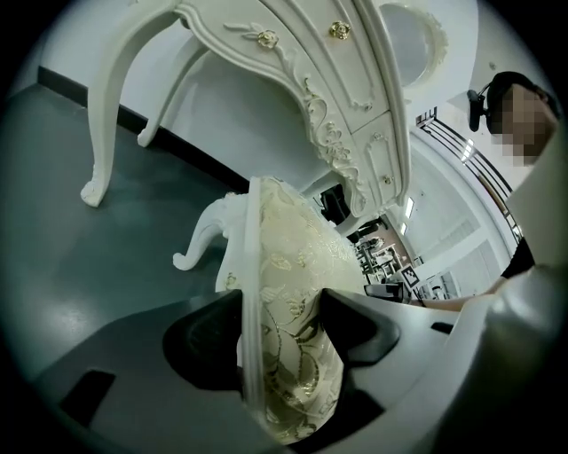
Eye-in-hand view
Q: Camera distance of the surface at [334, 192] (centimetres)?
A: 95.0 cm
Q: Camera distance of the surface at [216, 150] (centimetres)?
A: 61.1 cm
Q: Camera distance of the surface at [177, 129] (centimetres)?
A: 46.3 cm
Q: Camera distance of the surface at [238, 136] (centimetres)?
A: 57.9 cm
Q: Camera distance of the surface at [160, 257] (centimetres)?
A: 34.8 cm
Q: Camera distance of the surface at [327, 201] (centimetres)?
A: 106.5 cm
